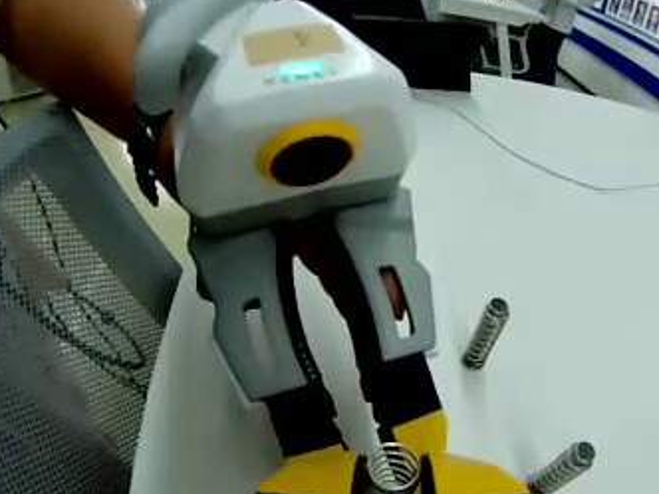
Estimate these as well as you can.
I want to know how far pixel [54, 82] is from the camera.
208 mm.
Range to pixel [576, 421]?
218 mm.
Between pixel [364, 161] and pixel [62, 116], which is further from where the shot was taken?
Pixel [62, 116].
